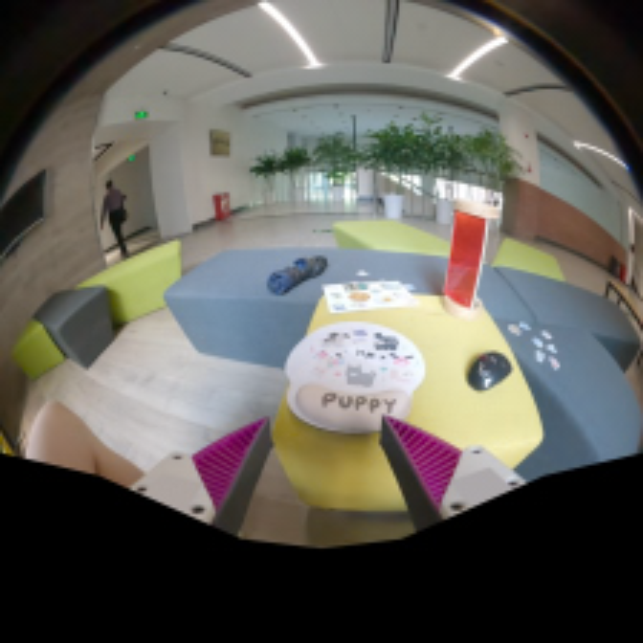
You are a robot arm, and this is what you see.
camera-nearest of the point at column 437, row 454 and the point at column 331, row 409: the point at column 437, row 454
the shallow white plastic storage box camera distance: no shallow white plastic storage box in view
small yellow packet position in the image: not in the image
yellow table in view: yes
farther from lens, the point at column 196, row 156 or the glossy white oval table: can't see any glossy white oval table
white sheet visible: yes
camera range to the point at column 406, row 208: 4.366 metres
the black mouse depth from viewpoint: 0.324 metres
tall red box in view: yes
